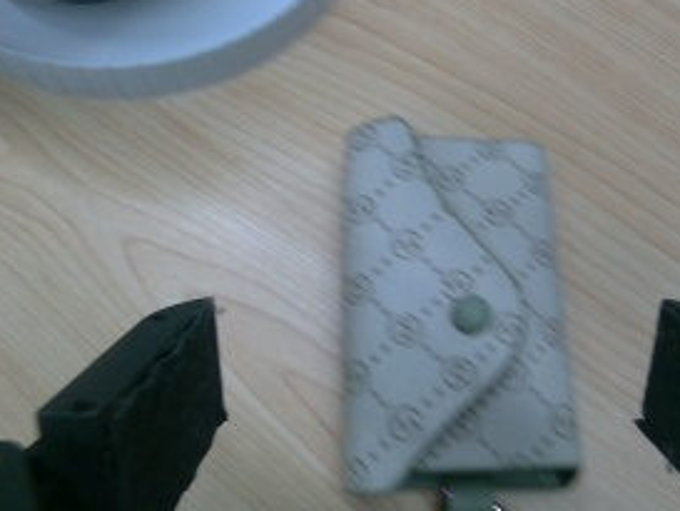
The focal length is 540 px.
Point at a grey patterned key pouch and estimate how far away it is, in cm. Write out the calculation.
Pixel: (462, 422)
Edges: (347, 354), (564, 350)
Span in the image = sqrt((564 - 347)^2 + (354 - 350)^2) = 217 px
Actual span ≈ 5.9 cm
Depth = focal length * actual span / span in the image = 540 * 5.9 / 217 = 14.7 cm
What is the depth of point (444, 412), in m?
0.133
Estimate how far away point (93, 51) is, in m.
0.179
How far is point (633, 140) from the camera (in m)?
0.194
